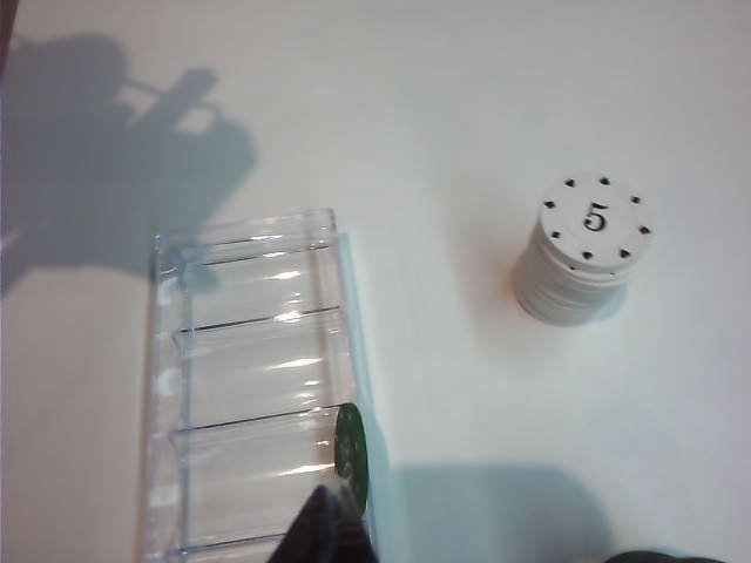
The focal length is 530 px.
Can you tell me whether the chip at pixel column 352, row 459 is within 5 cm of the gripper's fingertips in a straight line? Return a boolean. False
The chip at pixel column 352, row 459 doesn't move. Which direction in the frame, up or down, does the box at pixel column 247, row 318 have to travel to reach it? Down
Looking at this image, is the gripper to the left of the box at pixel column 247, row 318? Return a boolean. False
